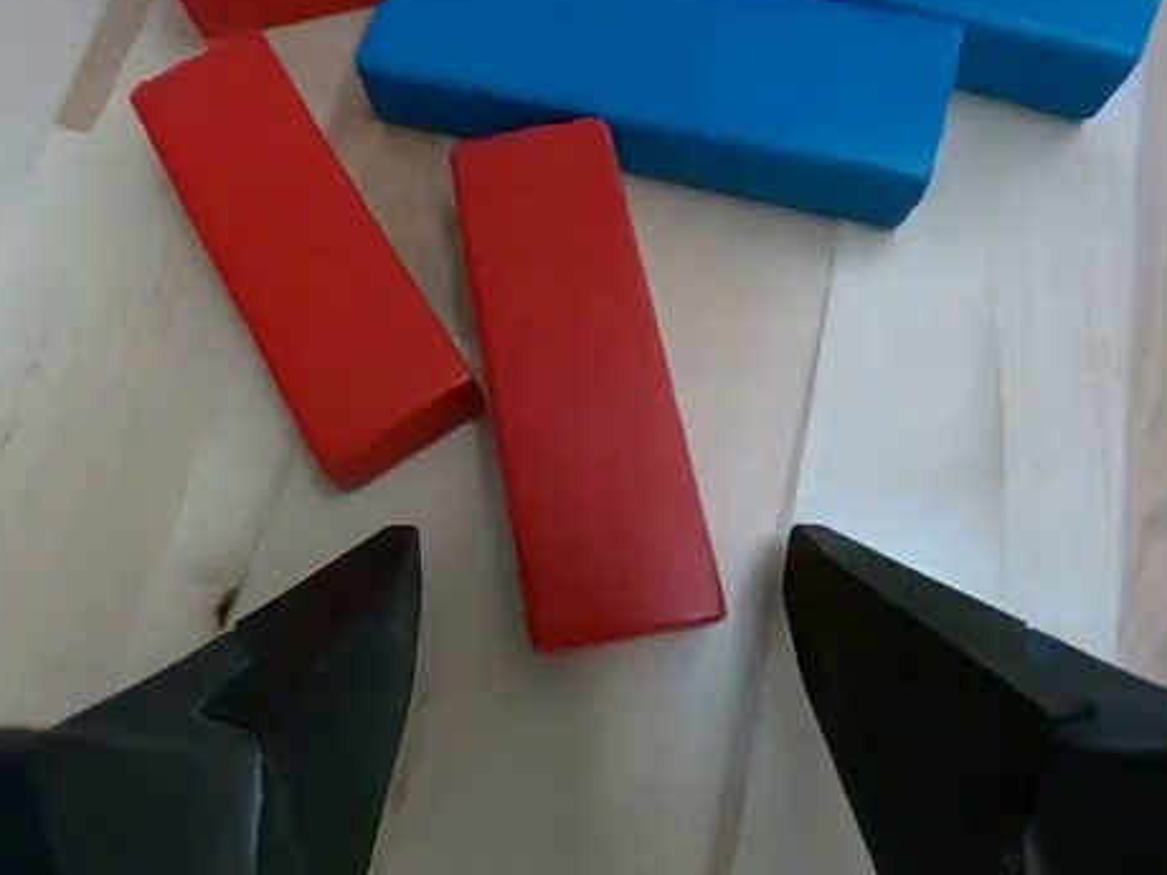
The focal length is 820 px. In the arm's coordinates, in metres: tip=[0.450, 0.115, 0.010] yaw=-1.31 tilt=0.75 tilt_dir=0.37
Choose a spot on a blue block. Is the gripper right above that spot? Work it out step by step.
Blue block: pixel (769, 92)
Going straight down, the gripper lands at: (608, 563)
Offset right in the picture ≈ 0.028 m
Offset up in the picture ≈ 0.068 m
Picture right, in the arm's axes = (cos(yaw), sin(yaw)) = (cos(-1.31), sin(-1.31)) = (0.258, -0.966)
Picture up, in the arm's axes = (-sin(yaw), cos(yaw)) = (0.966, 0.258)
Move = offset right × picture right + offset up × picture up = 0.028 × (0.258, -0.966) + 0.068 × (0.966, 0.258) = (0.073, -0.010) m
Target = tip + move = (0.450, 0.115) + (0.073, -0.010) = (0.523, 0.105) m
Distance to move = √(0.073² + (-0.010)²) = 0.074 m
Lined up (within 0.02 m)? 0.074 ≥ 0.02, so no
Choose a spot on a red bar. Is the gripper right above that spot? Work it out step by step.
Red bar: pixel (617, 559)
Going straight down, the gripper lands at: (608, 563)
Offset right in the picture ≈ 0.002 m
Offset up in the picture ≈ -0.001 m
Picture right, in the arm's axes = (cos(yaw), sin(yaw)) = (cos(-1.31), sin(-1.31)) = (0.258, -0.966)
Picture up, in the arm's axes = (-sin(yaw), cos(yaw)) = (0.966, 0.258)
Move = offset right × picture right + offset up × picture up = 0.002 × (0.258, -0.966) + (-0.001) × (0.966, 0.258) = (0.000, -0.002) m
Target = tip + move = (0.450, 0.115) + (0.000, -0.002) = (0.450, 0.113) m
Distance to move = √(0.000² + (-0.002)²) = 0.002 m
Lined up (within 0.02 m)? 0.002 < 0.02, so yes
